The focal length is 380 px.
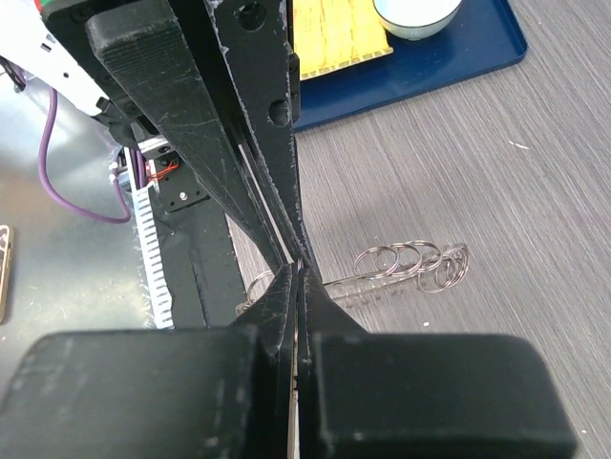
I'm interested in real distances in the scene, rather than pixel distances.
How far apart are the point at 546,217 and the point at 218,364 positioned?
0.47 metres

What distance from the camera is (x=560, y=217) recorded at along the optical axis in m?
0.41

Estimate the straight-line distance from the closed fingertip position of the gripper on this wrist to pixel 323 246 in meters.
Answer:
0.31

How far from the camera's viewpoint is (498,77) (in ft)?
1.53

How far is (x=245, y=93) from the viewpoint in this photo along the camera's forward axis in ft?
0.38

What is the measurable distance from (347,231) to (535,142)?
0.24 metres

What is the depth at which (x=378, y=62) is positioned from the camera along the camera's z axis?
50.7 cm

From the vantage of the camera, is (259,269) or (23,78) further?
(23,78)

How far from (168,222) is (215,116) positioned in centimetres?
42.9

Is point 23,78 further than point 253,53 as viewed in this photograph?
Yes

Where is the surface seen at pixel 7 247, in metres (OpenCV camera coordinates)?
(-0.451, 0.027, 0.556)

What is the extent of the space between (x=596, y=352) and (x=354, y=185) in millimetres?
307

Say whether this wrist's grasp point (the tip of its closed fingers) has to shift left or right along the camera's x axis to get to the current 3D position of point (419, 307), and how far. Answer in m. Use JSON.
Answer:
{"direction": "right", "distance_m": 0.129}

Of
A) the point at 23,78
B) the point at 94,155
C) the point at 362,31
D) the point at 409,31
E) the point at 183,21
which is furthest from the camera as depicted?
the point at 23,78

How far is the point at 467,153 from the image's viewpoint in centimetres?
45.1

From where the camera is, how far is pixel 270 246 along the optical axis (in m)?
0.15

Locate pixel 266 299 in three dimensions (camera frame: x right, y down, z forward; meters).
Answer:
(-0.011, 0.020, 0.104)

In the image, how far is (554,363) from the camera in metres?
0.38

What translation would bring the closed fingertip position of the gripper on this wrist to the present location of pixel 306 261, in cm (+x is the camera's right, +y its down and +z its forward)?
(0.3, -0.4, 0.8)

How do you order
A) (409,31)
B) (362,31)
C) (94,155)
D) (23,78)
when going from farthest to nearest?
(23,78) → (94,155) → (362,31) → (409,31)

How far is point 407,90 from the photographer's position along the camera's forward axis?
0.49m

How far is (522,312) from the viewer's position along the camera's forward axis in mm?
394

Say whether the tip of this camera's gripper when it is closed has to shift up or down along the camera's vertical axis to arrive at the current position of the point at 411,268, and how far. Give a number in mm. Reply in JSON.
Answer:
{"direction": "down", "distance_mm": 27}

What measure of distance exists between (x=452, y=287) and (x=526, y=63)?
29.8 cm

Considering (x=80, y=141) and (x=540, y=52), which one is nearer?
(x=540, y=52)

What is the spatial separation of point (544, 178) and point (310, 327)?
44.2cm

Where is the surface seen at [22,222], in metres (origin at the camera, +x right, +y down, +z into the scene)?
(-0.439, -0.010, 0.571)
